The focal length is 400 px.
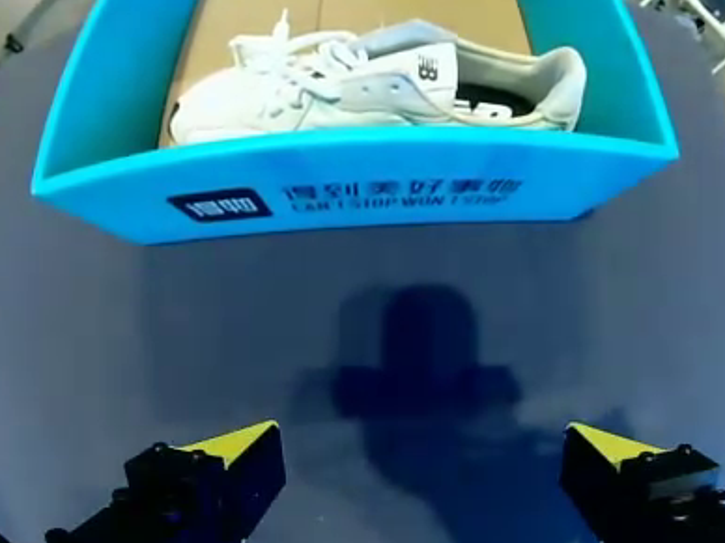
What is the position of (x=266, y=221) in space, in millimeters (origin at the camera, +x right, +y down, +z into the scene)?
(-67, -35, 267)

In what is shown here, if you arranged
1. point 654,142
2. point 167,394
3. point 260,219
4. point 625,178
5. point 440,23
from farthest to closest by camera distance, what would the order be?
1. point 440,23
2. point 167,394
3. point 260,219
4. point 625,178
5. point 654,142

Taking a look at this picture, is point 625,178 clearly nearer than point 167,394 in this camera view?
Yes

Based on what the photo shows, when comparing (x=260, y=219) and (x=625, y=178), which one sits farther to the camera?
(x=260, y=219)

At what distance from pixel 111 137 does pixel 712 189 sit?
58.5 centimetres

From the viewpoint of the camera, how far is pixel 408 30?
0.683ft

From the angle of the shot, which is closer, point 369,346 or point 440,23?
point 369,346

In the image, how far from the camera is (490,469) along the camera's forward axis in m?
0.27

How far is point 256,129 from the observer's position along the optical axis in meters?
0.23

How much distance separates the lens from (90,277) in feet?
0.98

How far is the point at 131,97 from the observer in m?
0.26

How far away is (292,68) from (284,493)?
0.30m

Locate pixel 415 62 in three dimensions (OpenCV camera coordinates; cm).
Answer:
(2.8, -12.5, 21.0)

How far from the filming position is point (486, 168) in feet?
0.64

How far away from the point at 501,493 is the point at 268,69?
0.36 meters

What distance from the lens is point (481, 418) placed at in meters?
0.28

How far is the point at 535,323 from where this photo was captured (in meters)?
0.29

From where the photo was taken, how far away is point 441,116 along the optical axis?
205 millimetres

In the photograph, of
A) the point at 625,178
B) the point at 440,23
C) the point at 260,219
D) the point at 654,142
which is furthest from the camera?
the point at 440,23

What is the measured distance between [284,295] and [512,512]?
255 millimetres

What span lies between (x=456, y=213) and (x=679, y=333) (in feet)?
0.83

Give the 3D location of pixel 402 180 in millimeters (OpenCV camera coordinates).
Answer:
(21, -50, 209)

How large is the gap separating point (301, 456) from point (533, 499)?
0.634ft
